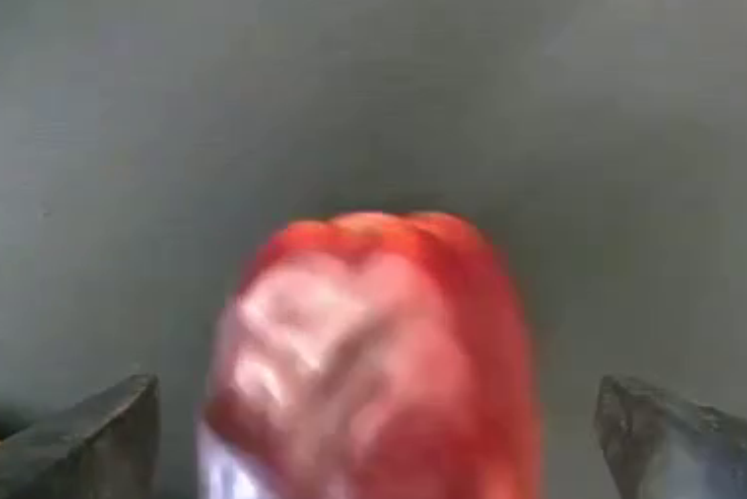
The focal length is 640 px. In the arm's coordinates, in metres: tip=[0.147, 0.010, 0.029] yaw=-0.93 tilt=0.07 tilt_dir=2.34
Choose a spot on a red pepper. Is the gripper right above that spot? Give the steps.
Red pepper: pixel (373, 413)
Going straight down, the gripper lands at: (383, 390)
Offset right in the picture ≈ -0.002 m
Offset up in the picture ≈ -0.004 m
Picture right, in the arm's axes = (cos(yaw), sin(yaw)) = (cos(-0.93), sin(-0.93)) = (0.598, -0.802)
Picture up, in the arm's axes = (-sin(yaw), cos(yaw)) = (0.802, 0.598)
Move = offset right × picture right + offset up × picture up = -0.002 × (0.598, -0.802) + (-0.004) × (0.802, 0.598) = (-0.004, -0.001) m
New position = tip + move = (0.147, 0.010) + (-0.004, -0.001) = (0.143, 0.009) m
Distance to move = √((-0.004)² + (-0.001)²) = 0.004 m
Lined up (within 0.02 m)? 0.004 < 0.02, so yes
